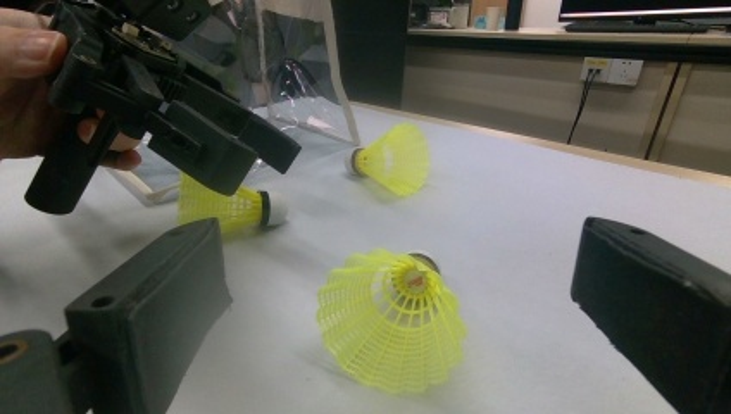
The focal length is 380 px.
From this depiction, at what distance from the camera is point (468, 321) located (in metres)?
0.200

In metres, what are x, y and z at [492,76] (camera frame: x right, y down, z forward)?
(0.578, -0.588, 1.697)

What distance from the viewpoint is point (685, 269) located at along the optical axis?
6.4 centimetres

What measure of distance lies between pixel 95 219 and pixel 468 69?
1759mm

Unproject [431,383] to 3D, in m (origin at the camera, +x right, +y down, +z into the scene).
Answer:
(0.028, 0.075, 0.158)

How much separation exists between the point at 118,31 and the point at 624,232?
22.9 cm

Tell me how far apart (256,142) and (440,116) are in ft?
6.003

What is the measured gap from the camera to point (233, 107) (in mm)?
233

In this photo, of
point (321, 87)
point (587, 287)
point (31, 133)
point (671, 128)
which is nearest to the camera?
point (587, 287)

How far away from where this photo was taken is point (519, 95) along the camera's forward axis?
1.635 meters

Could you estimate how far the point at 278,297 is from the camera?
218 millimetres

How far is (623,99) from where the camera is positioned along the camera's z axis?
1369 millimetres

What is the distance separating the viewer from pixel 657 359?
0.068 m

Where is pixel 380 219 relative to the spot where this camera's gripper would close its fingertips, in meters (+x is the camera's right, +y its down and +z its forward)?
(0.003, 0.004, 0.187)

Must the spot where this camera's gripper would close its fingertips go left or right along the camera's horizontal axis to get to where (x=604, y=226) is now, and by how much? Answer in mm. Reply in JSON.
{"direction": "right", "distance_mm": 44}

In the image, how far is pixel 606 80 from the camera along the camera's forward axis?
1.381 m

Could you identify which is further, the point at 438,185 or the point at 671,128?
the point at 671,128

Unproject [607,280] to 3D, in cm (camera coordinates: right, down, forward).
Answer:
(5.2, 1.6, 7.9)

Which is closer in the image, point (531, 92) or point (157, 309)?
point (157, 309)

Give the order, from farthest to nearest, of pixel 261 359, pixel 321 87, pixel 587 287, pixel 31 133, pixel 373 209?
pixel 321 87 > pixel 373 209 > pixel 31 133 > pixel 261 359 > pixel 587 287

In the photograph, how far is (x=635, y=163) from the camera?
460mm

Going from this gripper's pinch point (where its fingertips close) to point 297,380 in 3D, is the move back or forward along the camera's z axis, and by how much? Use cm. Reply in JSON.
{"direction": "forward", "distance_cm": 5.5}

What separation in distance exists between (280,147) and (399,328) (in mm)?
136

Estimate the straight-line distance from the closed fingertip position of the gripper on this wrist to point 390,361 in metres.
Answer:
0.088

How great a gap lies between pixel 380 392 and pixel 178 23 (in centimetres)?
22.8

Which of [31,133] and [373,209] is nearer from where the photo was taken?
[31,133]

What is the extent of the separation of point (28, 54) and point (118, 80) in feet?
0.117
